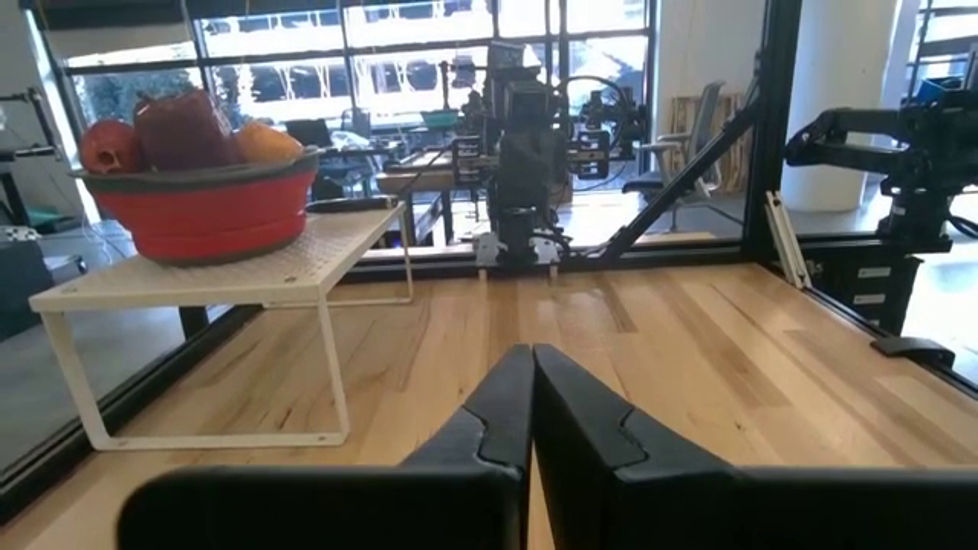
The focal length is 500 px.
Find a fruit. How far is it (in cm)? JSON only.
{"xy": [110, 142], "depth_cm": 37.2}
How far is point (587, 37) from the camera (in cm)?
423.7
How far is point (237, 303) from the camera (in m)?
0.353
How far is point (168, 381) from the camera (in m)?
0.494
